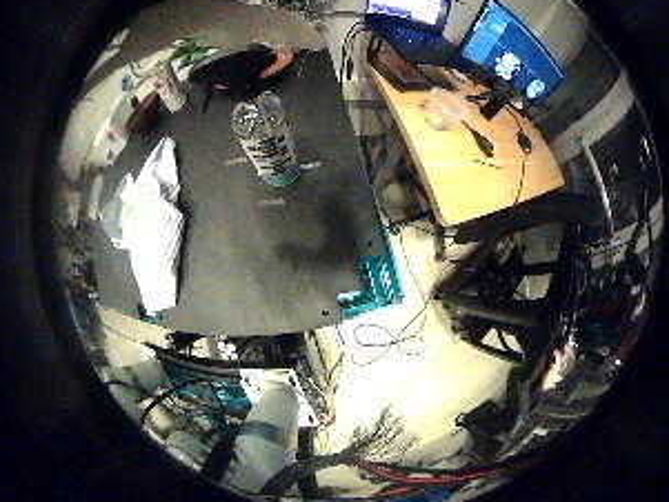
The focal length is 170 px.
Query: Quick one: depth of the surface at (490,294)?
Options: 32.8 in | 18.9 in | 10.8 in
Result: 32.8 in
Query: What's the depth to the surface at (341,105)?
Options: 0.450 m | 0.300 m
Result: 0.300 m
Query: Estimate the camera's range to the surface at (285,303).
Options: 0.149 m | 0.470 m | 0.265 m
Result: 0.265 m
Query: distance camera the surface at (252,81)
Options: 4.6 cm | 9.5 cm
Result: 9.5 cm
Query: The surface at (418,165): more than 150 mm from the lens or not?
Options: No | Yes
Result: Yes
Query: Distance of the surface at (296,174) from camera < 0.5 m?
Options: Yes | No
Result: Yes
